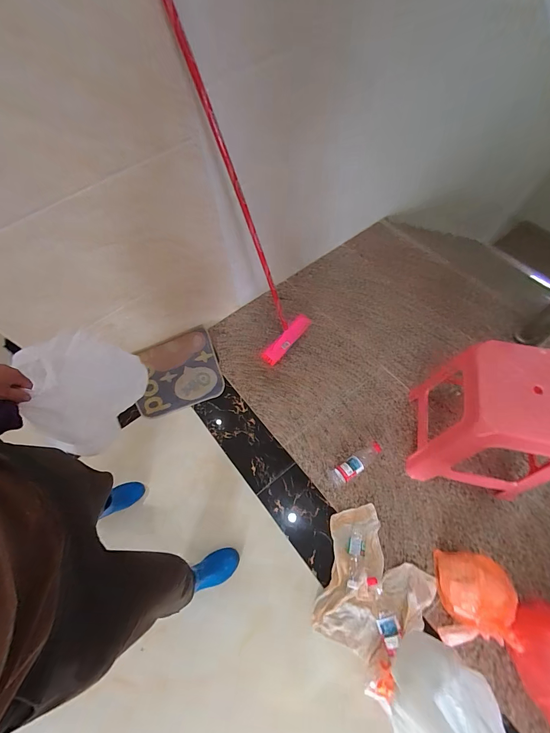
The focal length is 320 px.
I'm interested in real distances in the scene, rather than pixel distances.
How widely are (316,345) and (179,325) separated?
631 millimetres

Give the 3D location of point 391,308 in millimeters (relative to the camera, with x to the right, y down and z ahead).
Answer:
(565, -282, 1558)

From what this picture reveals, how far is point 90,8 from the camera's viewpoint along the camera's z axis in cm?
63.8

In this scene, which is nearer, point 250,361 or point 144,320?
point 144,320

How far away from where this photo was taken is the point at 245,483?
1.189m

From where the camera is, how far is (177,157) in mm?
928

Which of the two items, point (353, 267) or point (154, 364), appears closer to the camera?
point (154, 364)

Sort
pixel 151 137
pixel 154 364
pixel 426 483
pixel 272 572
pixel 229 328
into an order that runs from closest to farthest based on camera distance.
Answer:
1. pixel 151 137
2. pixel 272 572
3. pixel 426 483
4. pixel 154 364
5. pixel 229 328

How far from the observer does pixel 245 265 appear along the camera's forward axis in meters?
1.425

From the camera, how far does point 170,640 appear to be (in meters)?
0.995

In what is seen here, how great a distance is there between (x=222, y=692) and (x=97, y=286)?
4.589 ft

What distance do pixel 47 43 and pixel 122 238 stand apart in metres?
0.453

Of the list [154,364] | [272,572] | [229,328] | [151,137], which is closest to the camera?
[151,137]

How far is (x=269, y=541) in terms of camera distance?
3.621ft

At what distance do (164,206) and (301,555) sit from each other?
50.02 inches

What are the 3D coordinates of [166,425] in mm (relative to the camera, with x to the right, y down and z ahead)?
(-462, 253, 1325)

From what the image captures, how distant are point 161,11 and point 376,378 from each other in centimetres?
126.5

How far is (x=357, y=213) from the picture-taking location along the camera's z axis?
62.13 inches

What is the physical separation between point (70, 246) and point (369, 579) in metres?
1.402

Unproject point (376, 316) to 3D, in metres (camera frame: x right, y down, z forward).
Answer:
(0.489, -0.236, 1.535)

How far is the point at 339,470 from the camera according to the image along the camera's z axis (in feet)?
3.850

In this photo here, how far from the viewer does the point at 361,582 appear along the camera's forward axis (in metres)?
0.994

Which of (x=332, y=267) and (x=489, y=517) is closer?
(x=489, y=517)
